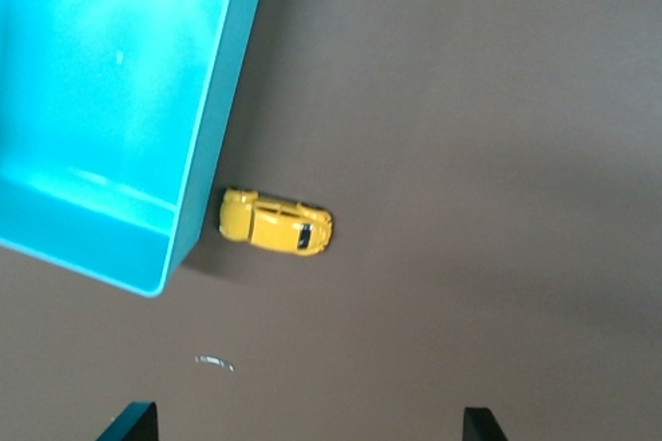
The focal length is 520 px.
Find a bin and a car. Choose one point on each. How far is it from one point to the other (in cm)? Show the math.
Bin: at (226, 87), depth ~ 42.5 cm
Car: at (276, 221), depth ~ 47.2 cm
Difference in the image plane ~ 11.4 cm
Depth difference = 47.2 - 42.5 = 4.7 cm
Total distance = sqrt(difference in the image plane**2 + depth difference**2) = sqrt(11.4**2 + 4.7**2) = 12.3 cm
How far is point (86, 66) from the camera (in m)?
0.47
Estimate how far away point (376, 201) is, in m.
0.49
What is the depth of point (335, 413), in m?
0.57
